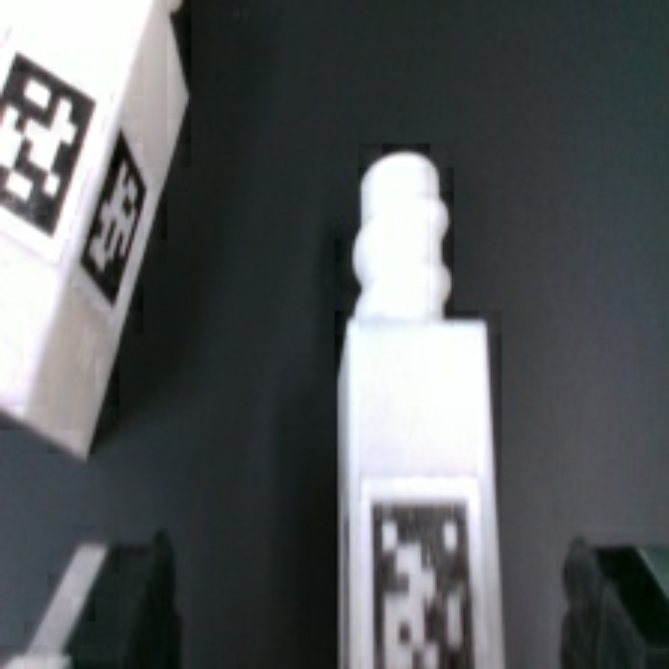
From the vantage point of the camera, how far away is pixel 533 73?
0.153 meters

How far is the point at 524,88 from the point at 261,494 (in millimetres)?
108

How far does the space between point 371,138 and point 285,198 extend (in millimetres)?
29

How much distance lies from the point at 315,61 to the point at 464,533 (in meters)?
0.093

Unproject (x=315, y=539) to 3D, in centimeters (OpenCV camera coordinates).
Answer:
(-0.6, 3.0, 12.2)

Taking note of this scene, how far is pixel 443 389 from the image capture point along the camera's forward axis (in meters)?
0.100

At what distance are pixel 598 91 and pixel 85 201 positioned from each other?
0.151m

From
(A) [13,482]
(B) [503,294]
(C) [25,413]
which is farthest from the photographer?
(B) [503,294]

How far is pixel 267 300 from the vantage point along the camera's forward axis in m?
0.132

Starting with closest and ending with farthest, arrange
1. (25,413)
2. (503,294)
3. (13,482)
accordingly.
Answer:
(25,413) → (13,482) → (503,294)

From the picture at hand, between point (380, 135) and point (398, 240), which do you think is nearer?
point (398, 240)

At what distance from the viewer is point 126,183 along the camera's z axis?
0.117 m

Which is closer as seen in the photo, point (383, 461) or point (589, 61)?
point (383, 461)

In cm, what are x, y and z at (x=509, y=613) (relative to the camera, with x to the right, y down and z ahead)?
(4.4, 4.1, 12.2)

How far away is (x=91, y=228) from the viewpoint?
0.105m

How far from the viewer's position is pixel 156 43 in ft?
0.385

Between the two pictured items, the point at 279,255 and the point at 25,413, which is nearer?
the point at 25,413

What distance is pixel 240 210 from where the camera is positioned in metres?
0.136

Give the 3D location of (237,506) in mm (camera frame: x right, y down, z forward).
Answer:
(-26, 26, 122)

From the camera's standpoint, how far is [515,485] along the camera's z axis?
12.9cm

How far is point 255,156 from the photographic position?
0.140 m

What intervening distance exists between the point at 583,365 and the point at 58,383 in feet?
0.447

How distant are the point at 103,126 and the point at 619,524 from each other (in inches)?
5.60
